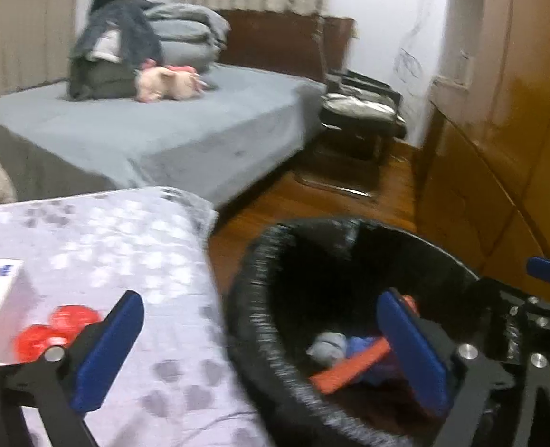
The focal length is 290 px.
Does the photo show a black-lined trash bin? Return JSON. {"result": true}
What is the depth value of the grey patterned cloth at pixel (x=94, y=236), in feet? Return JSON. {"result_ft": 1.1}
